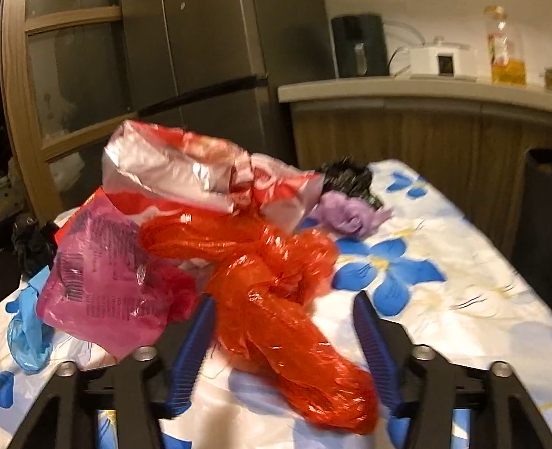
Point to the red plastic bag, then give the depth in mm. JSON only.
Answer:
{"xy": [279, 305], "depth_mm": 126}

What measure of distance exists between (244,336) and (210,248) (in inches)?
1.92

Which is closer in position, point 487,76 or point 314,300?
point 314,300

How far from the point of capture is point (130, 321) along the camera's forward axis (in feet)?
0.456

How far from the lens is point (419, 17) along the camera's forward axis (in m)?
0.909

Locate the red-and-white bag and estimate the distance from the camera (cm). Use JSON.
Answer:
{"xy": [194, 169], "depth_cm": 16.5}

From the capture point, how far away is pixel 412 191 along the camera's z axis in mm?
365

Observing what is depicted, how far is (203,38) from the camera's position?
78.7cm

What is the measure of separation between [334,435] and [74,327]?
152 mm

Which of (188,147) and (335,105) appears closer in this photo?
(188,147)

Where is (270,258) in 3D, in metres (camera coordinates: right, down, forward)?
(-0.003, 0.018, 0.149)

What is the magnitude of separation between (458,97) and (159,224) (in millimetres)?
803

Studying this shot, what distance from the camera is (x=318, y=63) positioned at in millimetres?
1097

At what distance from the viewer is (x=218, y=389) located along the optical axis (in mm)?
140

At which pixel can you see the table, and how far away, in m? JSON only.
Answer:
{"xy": [475, 305], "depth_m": 0.159}

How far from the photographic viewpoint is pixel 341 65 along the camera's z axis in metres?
1.016

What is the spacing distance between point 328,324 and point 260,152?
31.12 inches

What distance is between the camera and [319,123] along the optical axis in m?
0.882

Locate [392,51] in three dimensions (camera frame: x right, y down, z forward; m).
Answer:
(0.531, -0.805, 1.063)

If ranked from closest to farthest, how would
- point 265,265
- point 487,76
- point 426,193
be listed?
point 265,265, point 426,193, point 487,76
